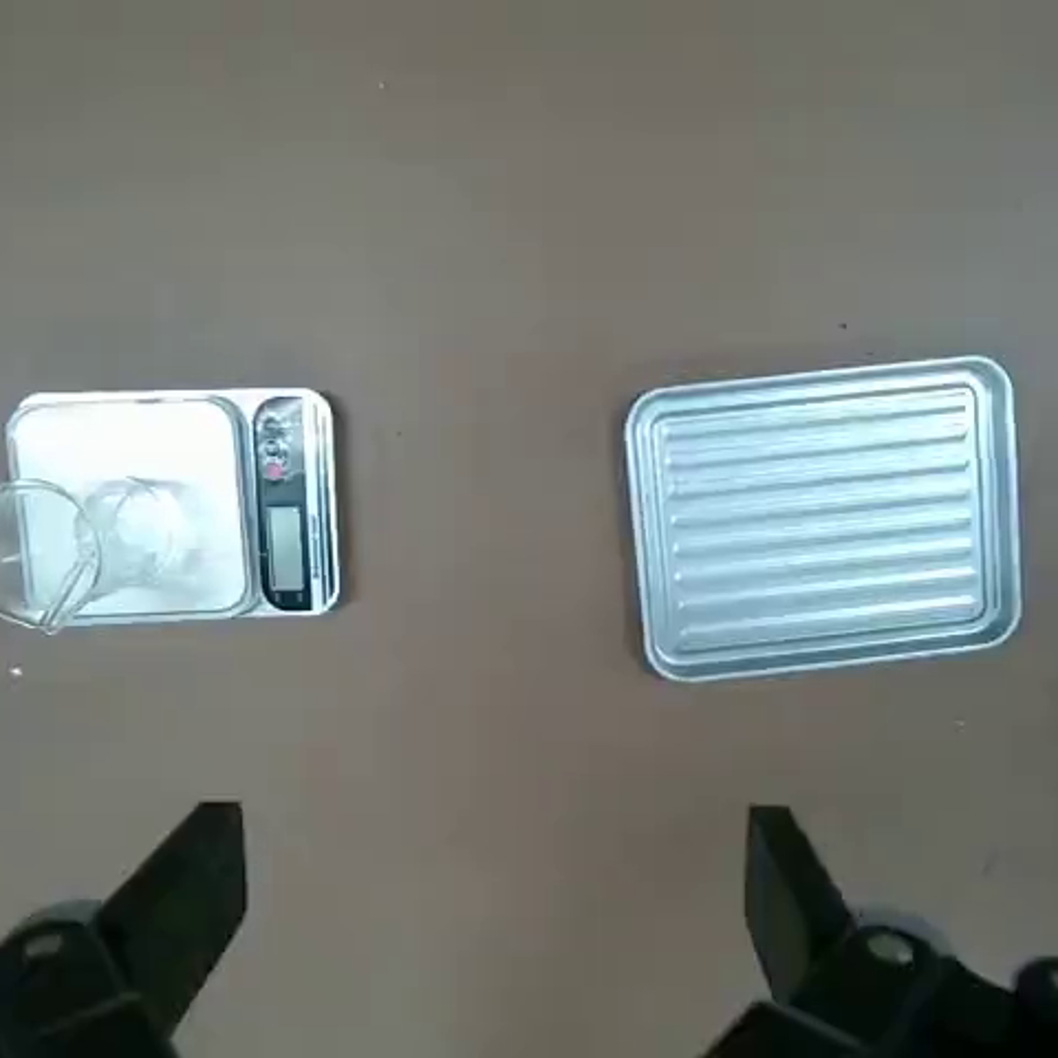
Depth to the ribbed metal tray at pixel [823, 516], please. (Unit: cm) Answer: 57.8
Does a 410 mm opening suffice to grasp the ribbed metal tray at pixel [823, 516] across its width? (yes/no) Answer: Yes.
